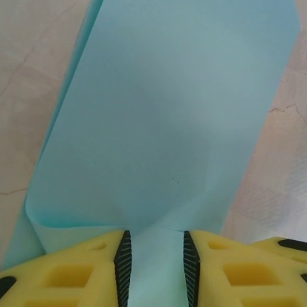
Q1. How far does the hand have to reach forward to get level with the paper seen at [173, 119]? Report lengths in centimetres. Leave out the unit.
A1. 2.1

